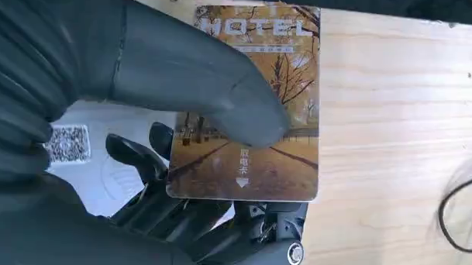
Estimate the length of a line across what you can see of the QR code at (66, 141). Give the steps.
True span ≈ 2.6 cm
Edge pixels: (66, 125), (67, 162)
Span in the image = √((67 - 66)² + (162 - 125)²) = 37 px
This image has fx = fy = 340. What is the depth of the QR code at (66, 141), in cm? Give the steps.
Distance = focal length × true span / span in the image = 340 × 2.6 / 37 = 23.9 cm
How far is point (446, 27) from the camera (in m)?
0.265
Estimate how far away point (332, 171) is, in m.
0.296
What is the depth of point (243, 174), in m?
0.121
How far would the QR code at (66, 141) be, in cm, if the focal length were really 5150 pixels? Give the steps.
Distance = focal length × true span / span in the image = 5150 × 2.6 / 37 = 361.9 cm
